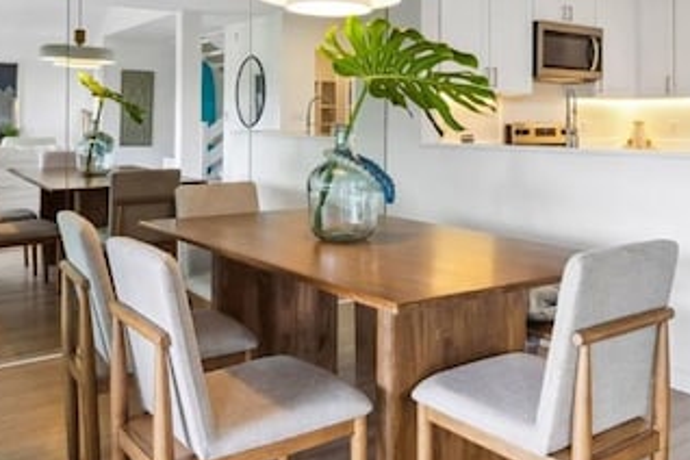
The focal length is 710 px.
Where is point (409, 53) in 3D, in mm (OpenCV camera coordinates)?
(209, -574, 2251)

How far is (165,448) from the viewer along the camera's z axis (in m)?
1.70

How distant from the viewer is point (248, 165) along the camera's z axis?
443 cm

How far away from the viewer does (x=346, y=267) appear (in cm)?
205

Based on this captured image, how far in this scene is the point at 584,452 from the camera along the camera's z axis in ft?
5.17

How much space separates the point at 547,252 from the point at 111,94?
2612mm

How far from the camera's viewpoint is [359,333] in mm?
2339

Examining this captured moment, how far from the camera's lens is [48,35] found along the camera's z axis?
3658 mm

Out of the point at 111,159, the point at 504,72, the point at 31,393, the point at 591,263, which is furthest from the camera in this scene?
the point at 504,72

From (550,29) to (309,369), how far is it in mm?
3766

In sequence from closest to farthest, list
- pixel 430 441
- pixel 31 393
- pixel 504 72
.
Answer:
1. pixel 430 441
2. pixel 31 393
3. pixel 504 72

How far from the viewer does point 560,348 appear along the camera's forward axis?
1.54 metres

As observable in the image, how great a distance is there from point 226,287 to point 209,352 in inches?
24.8

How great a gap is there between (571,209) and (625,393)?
1.76m

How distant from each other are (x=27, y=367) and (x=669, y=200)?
9.86 ft

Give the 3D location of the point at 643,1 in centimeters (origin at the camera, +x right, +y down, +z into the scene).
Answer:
(247, -189, 548)

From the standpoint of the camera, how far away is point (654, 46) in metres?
5.42

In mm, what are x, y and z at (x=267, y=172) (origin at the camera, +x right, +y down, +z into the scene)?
(-458, -364, 4460)

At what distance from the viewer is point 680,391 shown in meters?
3.01

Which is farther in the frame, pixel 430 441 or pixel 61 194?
pixel 61 194

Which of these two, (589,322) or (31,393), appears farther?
(31,393)

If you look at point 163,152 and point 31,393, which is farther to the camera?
point 163,152

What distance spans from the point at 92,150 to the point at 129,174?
0.73 ft
